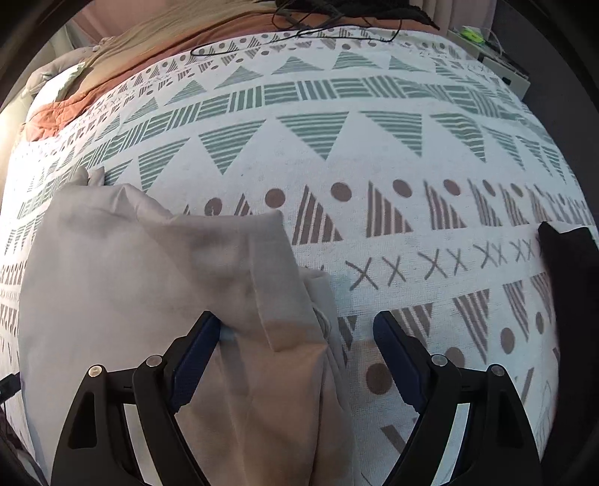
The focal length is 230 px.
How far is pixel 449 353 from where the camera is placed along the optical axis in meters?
0.13

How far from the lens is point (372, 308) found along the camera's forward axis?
146 millimetres

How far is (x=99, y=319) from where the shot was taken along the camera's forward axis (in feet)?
0.51

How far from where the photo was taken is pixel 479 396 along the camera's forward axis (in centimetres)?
6.0

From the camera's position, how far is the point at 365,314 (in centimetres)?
14.5

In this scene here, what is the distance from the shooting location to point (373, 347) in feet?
0.45
